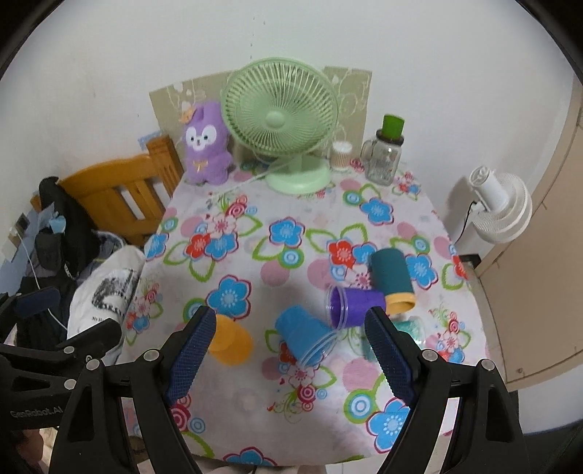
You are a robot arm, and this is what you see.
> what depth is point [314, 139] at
15.5 inches
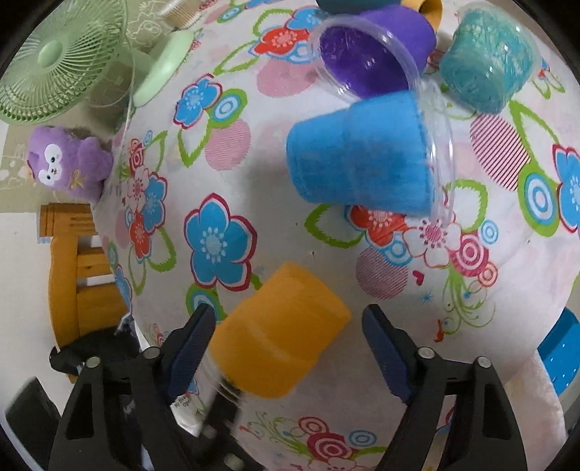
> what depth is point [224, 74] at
7.5 inches
